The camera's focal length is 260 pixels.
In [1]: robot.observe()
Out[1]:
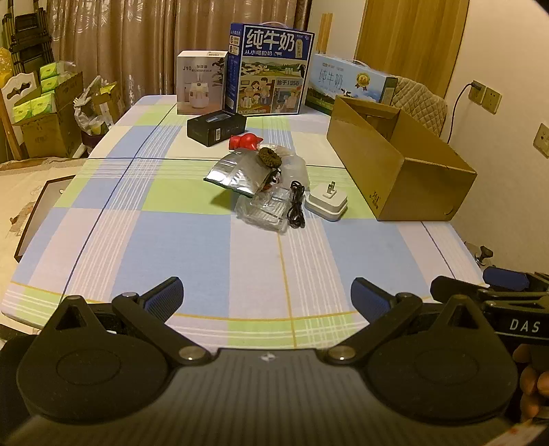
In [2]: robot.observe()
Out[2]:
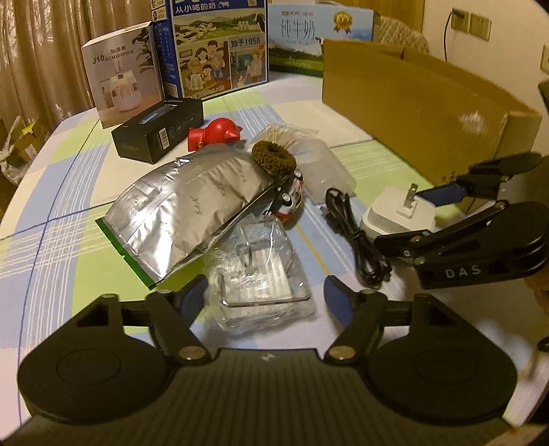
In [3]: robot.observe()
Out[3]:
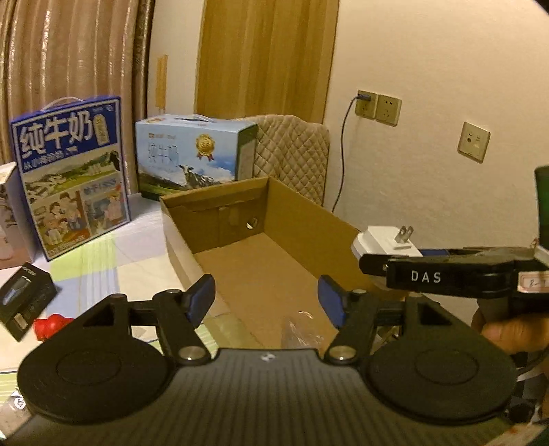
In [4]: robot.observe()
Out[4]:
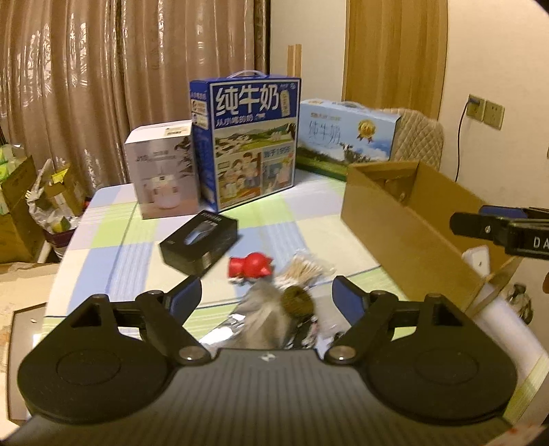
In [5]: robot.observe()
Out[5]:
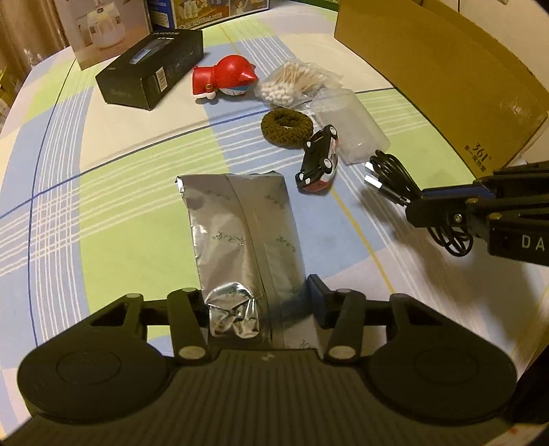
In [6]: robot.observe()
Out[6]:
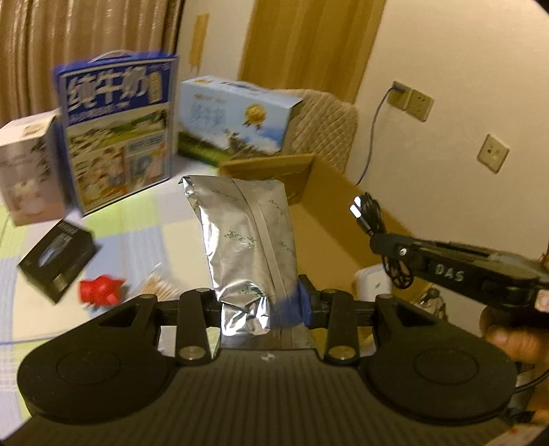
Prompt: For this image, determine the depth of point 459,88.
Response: 55.1cm

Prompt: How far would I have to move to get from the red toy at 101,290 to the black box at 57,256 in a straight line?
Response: 10.3cm

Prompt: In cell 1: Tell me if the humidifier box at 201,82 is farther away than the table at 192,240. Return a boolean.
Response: True

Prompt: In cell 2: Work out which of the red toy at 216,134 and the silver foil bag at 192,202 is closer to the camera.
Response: The silver foil bag

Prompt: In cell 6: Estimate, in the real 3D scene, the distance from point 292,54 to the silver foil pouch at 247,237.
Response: 72.3cm

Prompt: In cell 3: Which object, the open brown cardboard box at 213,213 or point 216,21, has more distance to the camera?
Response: Point 216,21

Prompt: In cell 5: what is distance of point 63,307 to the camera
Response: 15.0cm

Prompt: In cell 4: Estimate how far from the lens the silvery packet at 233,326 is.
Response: 27.2cm

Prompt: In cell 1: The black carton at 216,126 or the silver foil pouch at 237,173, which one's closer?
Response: The silver foil pouch

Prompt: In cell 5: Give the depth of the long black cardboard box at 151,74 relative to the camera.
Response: 22.1cm

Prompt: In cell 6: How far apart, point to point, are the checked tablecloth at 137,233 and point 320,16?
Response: 77.6cm

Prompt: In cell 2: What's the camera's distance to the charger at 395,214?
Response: 19.1cm

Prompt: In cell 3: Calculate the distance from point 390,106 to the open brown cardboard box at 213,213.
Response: 64.4cm

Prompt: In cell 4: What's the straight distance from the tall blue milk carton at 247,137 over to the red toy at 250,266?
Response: 27.2cm

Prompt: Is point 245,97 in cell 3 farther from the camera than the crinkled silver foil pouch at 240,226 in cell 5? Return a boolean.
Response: True

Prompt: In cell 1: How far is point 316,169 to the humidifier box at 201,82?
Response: 40.5cm

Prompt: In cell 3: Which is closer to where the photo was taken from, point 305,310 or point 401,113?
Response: Point 305,310

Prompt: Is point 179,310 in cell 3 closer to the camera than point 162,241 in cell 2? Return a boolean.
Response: True

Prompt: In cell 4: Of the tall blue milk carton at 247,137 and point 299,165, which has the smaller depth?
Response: The tall blue milk carton at 247,137

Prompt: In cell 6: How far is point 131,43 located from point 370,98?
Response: 119.1cm

